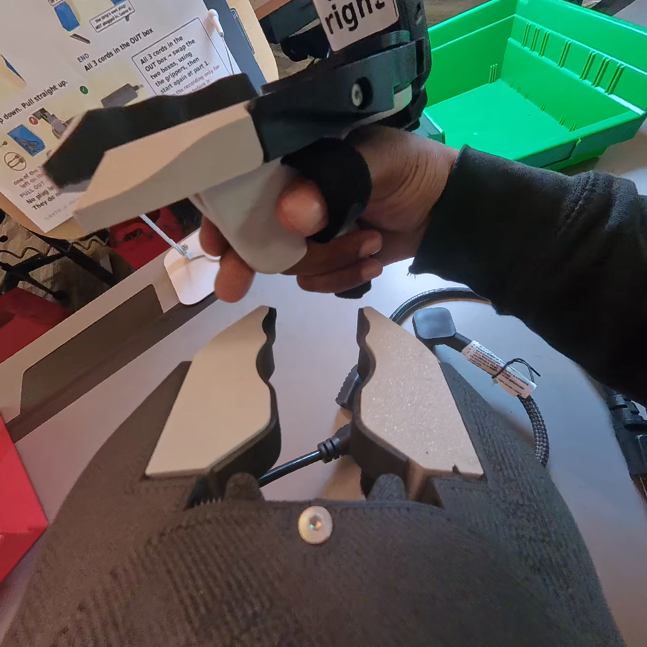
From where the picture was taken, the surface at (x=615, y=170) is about 0.35 m away.
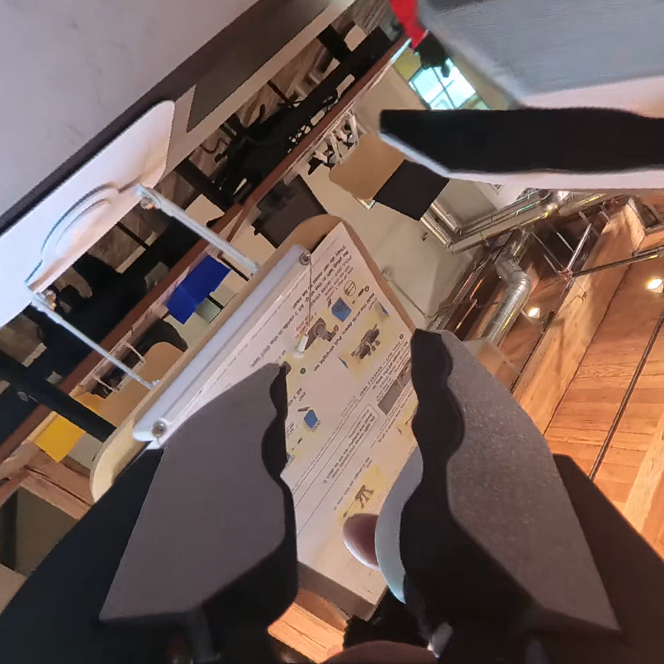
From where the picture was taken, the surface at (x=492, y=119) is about 0.12 m away.
